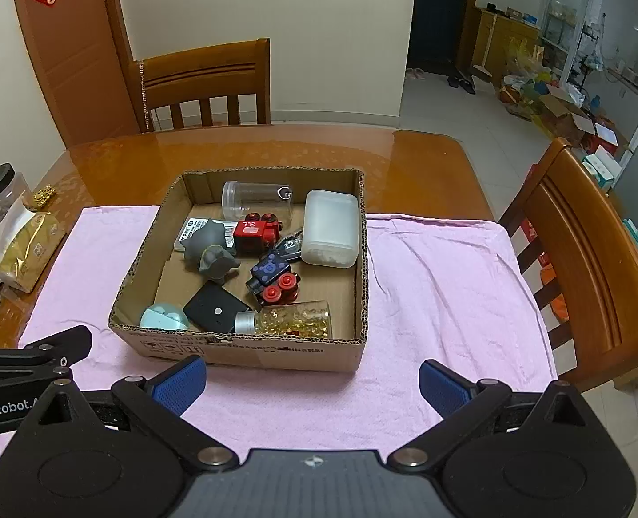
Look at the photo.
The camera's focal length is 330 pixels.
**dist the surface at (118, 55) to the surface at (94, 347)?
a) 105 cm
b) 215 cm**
b)

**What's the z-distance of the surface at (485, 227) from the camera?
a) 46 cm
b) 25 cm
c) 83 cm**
a)

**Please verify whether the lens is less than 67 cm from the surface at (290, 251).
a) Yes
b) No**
a)

